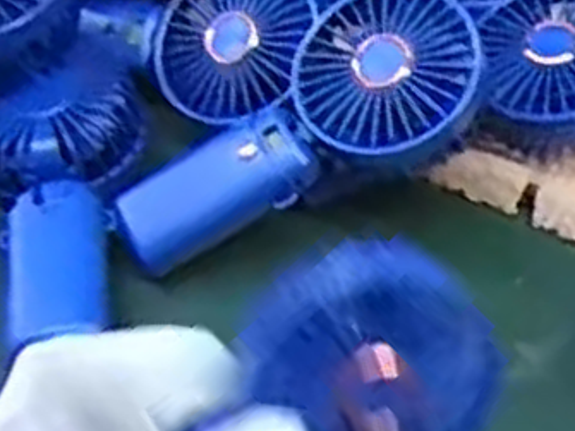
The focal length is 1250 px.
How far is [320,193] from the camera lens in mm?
589

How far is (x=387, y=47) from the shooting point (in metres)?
0.572

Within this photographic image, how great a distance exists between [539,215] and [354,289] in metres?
0.217

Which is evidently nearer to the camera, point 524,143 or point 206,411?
point 206,411

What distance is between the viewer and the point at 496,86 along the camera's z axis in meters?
0.580

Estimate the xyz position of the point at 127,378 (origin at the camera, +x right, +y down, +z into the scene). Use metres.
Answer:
(-0.054, 0.056, 0.430)

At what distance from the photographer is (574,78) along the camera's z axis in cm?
58.7

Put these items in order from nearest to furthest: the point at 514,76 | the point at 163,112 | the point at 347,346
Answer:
1. the point at 347,346
2. the point at 514,76
3. the point at 163,112

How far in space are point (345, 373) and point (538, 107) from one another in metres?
0.224

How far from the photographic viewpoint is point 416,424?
429mm

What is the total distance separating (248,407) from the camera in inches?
16.18

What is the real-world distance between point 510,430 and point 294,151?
6.36 inches

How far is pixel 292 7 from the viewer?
63.9 centimetres

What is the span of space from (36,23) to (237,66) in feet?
0.321

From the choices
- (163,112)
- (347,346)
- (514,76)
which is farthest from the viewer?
(163,112)

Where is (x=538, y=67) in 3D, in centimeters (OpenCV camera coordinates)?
(11.9, -7.1, 59.0)

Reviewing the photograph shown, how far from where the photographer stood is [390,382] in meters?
0.420

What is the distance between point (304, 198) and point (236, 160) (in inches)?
1.42

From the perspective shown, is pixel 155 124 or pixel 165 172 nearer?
pixel 165 172

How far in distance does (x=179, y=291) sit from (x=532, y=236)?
0.173m

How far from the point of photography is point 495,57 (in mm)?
585

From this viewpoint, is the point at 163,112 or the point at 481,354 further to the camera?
the point at 163,112

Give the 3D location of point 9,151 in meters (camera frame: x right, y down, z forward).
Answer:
(-0.134, -0.031, 0.626)
